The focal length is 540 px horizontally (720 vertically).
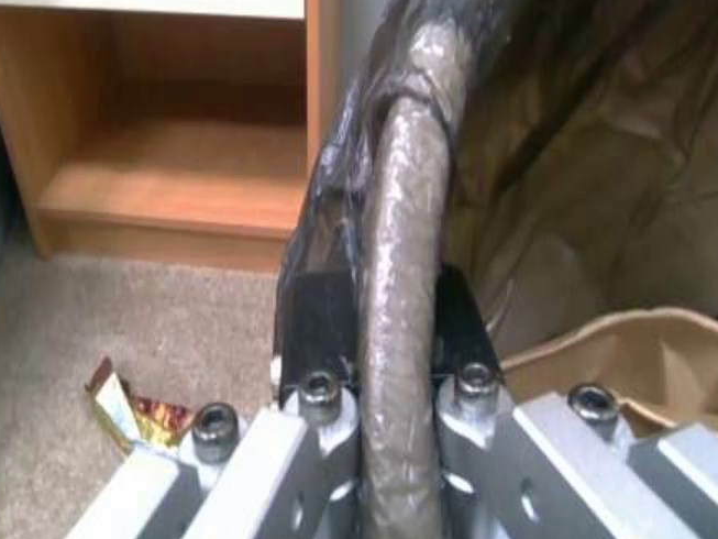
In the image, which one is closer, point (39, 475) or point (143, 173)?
point (39, 475)

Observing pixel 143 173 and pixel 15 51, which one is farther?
pixel 143 173

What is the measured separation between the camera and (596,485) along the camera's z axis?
0.077 metres

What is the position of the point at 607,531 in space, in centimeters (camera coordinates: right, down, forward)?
(3.2, 2.5, 7.3)

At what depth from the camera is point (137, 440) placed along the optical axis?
549 millimetres

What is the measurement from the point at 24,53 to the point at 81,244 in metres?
0.202

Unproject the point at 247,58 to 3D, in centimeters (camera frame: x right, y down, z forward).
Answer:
(-18.5, -26.3, 87.0)

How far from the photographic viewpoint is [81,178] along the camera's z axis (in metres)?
0.721

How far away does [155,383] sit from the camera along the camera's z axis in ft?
2.018

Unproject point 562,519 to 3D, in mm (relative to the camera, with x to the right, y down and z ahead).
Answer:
(29, 27, 81)

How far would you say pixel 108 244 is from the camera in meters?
0.722

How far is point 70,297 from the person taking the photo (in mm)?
681

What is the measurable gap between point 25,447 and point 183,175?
1.075 feet

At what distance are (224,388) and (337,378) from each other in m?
0.540

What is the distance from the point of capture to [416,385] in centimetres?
10.0

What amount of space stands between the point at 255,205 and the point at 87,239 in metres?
0.238

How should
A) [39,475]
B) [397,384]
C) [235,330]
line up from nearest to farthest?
[397,384] → [39,475] → [235,330]

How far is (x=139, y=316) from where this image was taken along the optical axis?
67.4 cm

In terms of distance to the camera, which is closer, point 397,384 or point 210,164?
point 397,384

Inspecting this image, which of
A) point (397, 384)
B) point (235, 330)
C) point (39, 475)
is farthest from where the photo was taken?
point (235, 330)

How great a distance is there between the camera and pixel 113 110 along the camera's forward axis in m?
0.819

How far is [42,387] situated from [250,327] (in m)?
0.245

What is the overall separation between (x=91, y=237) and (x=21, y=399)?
0.195 metres
